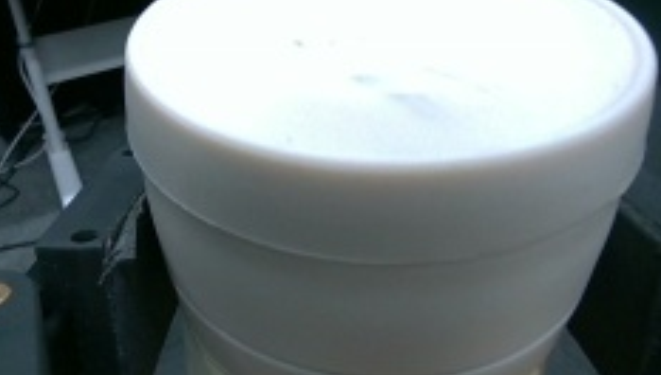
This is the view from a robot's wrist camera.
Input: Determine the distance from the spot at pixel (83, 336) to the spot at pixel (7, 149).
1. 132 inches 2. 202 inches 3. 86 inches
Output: 3.
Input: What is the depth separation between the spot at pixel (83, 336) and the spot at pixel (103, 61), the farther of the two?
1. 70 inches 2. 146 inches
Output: 1.
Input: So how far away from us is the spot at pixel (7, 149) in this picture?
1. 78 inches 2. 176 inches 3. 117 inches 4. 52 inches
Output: 1.
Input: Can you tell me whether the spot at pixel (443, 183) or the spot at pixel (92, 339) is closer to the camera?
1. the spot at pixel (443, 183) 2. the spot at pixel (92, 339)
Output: 1.
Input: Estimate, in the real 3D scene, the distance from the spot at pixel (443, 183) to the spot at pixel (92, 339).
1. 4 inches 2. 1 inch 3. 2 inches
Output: 3.
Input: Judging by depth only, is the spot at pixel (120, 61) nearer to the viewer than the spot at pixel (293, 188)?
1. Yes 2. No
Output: 2.
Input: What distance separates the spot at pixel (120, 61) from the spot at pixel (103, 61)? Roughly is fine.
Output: 2 inches
